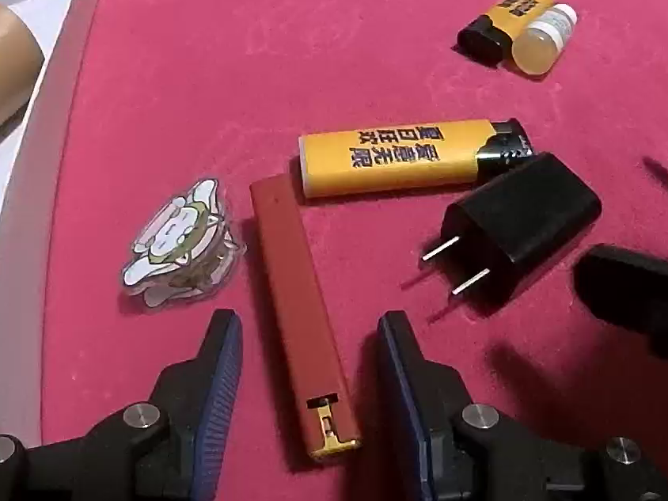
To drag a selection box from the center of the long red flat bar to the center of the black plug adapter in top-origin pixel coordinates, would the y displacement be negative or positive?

Negative

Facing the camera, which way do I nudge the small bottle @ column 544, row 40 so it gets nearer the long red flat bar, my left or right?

Right

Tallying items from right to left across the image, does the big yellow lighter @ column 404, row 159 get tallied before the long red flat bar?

Yes

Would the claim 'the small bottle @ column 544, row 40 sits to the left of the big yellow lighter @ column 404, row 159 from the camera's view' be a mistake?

Yes

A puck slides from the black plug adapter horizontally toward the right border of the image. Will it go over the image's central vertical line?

No

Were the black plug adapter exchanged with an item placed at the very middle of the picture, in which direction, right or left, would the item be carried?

Right

